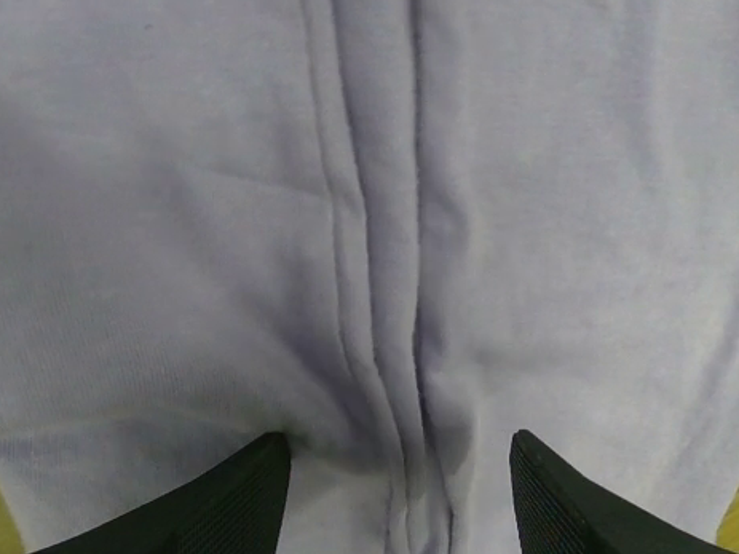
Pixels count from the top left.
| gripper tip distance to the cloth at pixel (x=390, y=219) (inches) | 2.0 |
